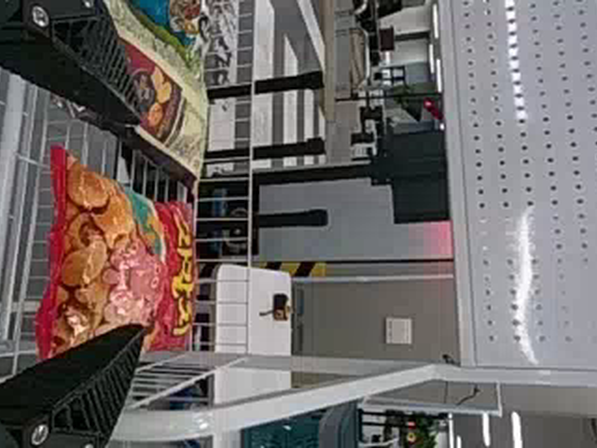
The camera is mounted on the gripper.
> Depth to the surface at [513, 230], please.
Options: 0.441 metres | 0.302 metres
0.441 metres
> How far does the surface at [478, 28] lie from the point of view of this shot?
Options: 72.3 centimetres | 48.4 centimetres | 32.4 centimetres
48.4 centimetres
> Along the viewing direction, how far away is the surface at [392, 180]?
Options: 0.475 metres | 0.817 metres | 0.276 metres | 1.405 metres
1.405 metres
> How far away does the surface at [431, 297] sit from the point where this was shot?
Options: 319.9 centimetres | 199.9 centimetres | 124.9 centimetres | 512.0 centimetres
199.9 centimetres
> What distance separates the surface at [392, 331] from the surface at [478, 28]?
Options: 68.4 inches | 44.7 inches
68.4 inches
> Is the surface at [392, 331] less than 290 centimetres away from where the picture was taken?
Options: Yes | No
Yes
